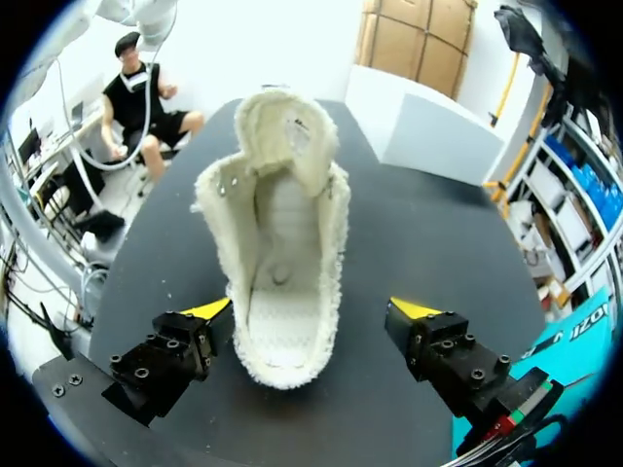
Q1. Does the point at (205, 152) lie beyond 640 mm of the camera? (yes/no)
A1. No

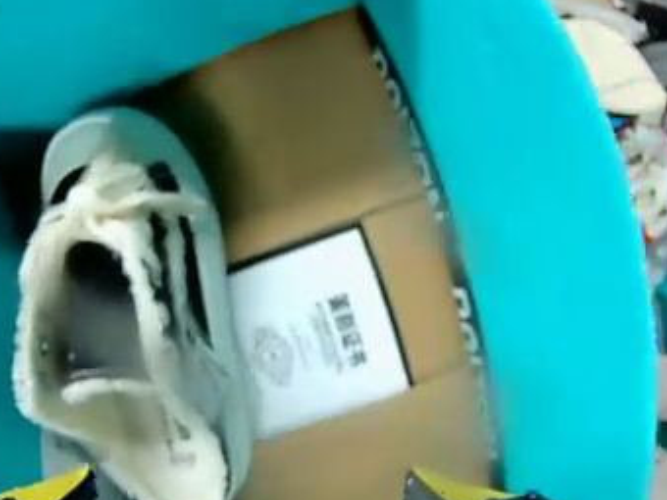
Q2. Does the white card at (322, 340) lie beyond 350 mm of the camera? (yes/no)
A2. No

